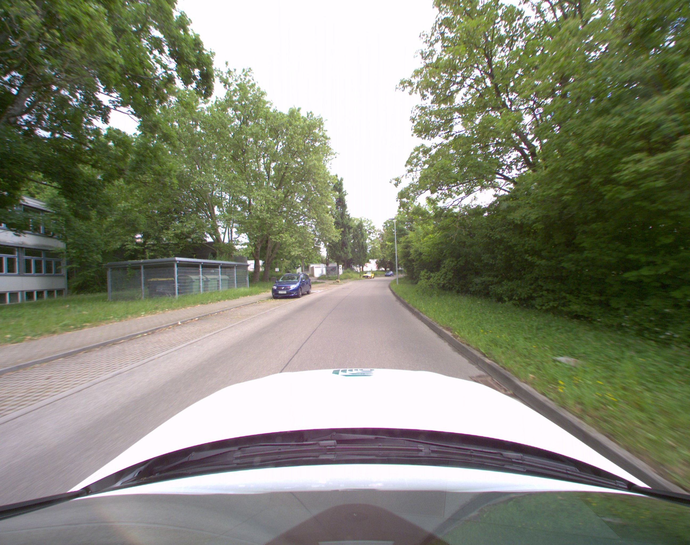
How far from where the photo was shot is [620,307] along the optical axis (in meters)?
4.90

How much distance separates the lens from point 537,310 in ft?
24.0

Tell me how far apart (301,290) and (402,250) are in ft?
44.0

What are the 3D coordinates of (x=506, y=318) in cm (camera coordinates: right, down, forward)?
(378, 113, 621)

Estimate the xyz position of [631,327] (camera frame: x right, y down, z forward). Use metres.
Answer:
(5.08, 1.01, 4.66)

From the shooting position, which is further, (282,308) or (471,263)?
(471,263)

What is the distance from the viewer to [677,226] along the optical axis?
398 centimetres

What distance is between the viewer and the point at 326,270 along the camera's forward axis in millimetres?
48504

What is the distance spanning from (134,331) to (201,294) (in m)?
8.17

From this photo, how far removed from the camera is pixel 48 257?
27229mm

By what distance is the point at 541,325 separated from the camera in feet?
18.2

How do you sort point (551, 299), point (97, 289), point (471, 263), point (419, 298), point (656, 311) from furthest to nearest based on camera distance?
point (97, 289), point (471, 263), point (419, 298), point (551, 299), point (656, 311)

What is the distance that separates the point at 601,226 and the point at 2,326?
14427 mm

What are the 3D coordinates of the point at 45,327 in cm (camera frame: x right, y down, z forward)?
(-855, 156, 726)

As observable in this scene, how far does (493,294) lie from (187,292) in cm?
1700

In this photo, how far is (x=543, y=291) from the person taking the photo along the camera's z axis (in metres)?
7.55

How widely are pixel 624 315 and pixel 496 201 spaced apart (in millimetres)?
4051

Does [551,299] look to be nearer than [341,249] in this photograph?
Yes

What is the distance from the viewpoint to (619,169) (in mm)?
3420

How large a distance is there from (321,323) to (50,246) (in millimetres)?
34746

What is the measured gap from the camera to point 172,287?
15.1 meters

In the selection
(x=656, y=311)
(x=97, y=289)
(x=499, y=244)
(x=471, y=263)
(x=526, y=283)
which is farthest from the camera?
(x=97, y=289)
